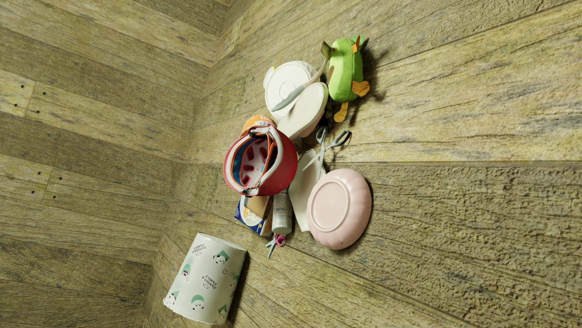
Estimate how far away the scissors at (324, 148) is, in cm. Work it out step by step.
Opposite edges: (349, 130), (315, 178)
Physical span across the line of sight ~ 15.6 cm
Span in the image = sqrt((349 - 315)**2 + (178 - 130)**2) = 59 px
Focal length ~ 420 px
Distance = focal length * physical span / span in the image = 420 * 15.6 / 59 = 111.1 cm
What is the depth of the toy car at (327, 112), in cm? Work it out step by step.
Opposite edges: (328, 93), (317, 129)
Physical span across the line of sight ~ 10.8 cm
Span in the image = sqrt((328 - 317)**2 + (129 - 93)**2) = 38 px
Distance = focal length * physical span / span in the image = 420 * 10.8 / 38 = 119.4 cm
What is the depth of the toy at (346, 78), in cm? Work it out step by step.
Opposite edges: (334, 42), (344, 120)
Physical span across the line of sight ~ 20.5 cm
Span in the image = sqrt((344 - 334)**2 + (120 - 42)**2) = 79 px
Distance = focal length * physical span / span in the image = 420 * 20.5 / 79 = 109.0 cm
